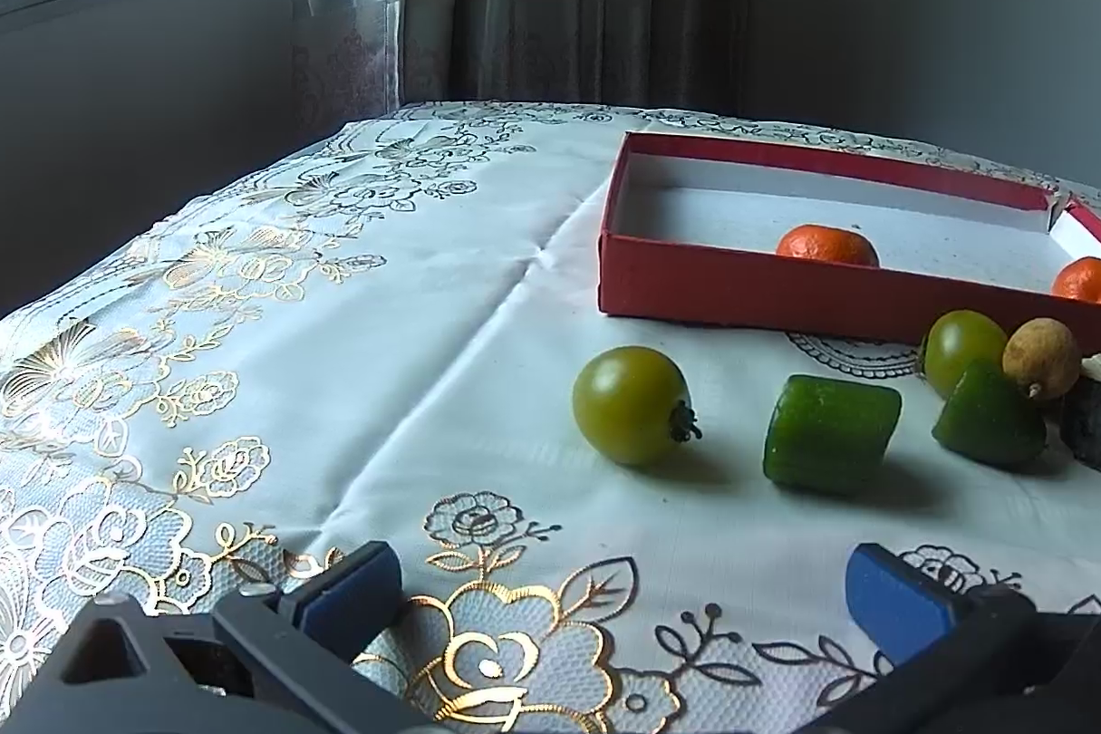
[request] The floral cloth near (343, 351) is fixed in place; which horizontal direction should the green tomato near (631, 396) be shifted to reach it?
[reply] Left
[request] In this gripper camera view, is the green tomato near (631, 396) too wide to fit between fingers that open to 0.02 meters? True or false?
[reply] True
